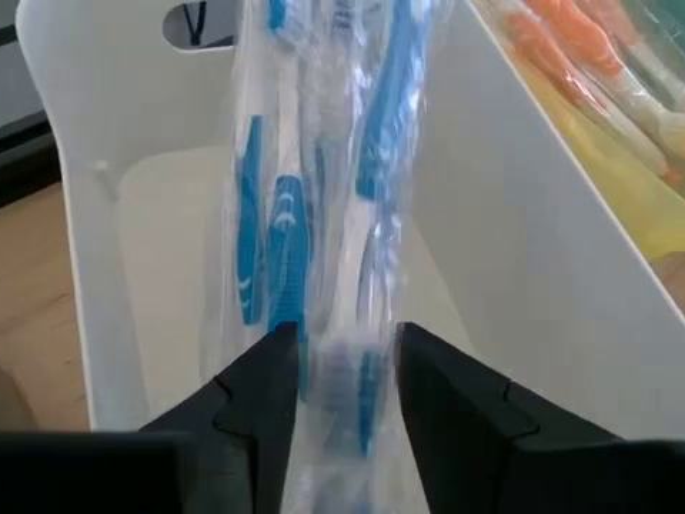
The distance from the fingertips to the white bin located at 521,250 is 7.1 cm.
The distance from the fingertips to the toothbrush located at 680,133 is 19.9 cm.
